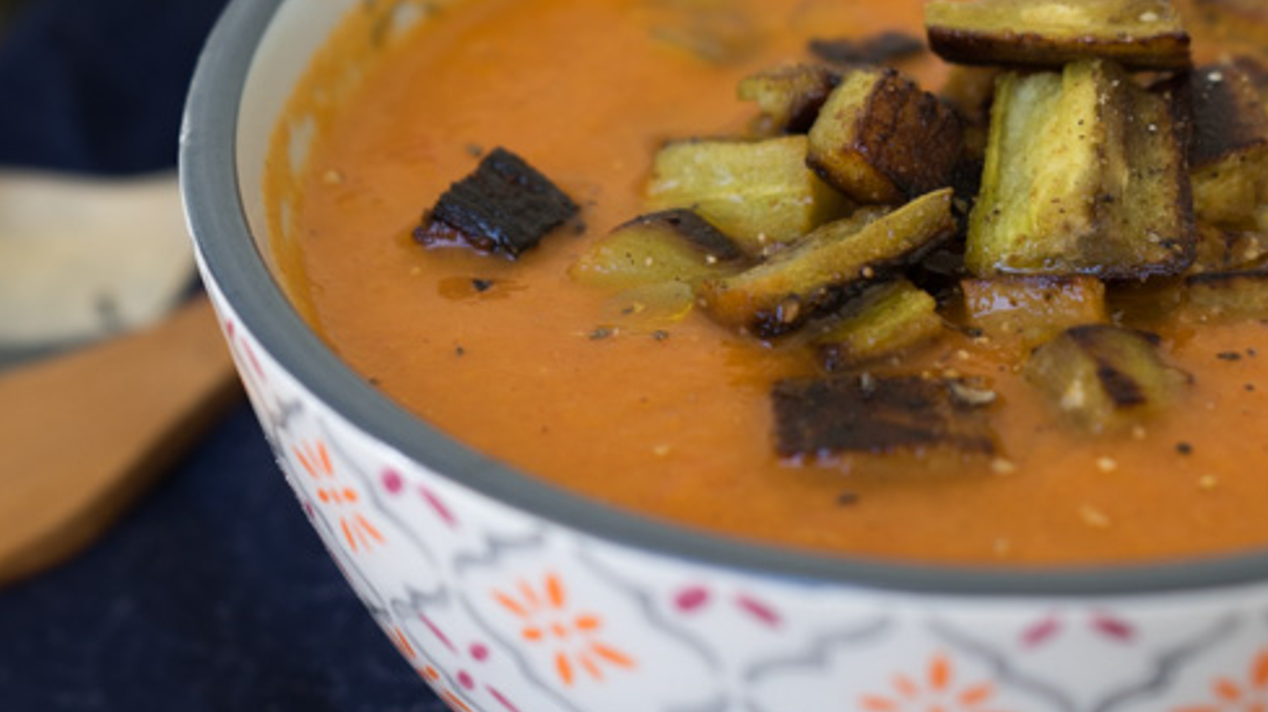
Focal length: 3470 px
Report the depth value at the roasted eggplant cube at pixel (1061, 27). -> Around 32.6 centimetres.
